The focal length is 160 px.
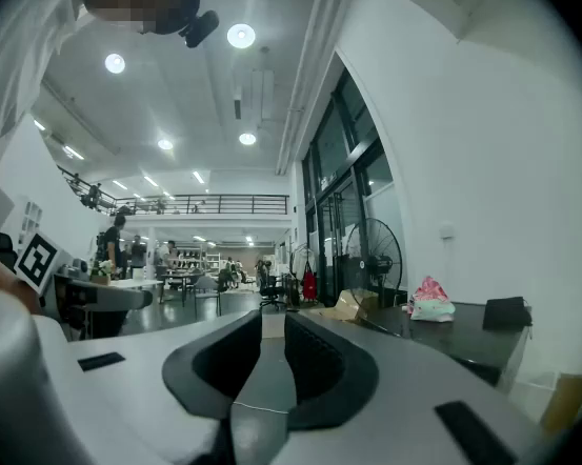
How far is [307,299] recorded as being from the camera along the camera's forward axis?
11.570ft

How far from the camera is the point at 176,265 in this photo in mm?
5081

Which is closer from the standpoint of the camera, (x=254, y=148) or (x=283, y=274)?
(x=283, y=274)

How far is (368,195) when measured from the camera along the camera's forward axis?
7.488 feet

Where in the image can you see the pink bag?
[429, 301]

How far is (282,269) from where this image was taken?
4961 millimetres

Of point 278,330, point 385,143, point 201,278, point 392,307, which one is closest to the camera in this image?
point 392,307

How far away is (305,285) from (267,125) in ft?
15.663

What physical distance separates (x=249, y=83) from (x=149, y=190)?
590.4 centimetres

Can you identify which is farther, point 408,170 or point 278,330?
point 278,330

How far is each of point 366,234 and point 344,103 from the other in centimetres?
275.9

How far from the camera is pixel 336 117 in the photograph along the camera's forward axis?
3131 millimetres

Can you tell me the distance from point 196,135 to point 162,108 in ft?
4.539

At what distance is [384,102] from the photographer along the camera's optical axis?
128.1cm

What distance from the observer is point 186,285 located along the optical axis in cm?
437.9

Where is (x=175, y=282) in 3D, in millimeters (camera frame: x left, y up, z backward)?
(4078, -1802, -4703)

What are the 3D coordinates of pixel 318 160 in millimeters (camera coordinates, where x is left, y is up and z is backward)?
(-811, 2072, -4373)

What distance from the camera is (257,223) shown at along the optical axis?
5.757 meters
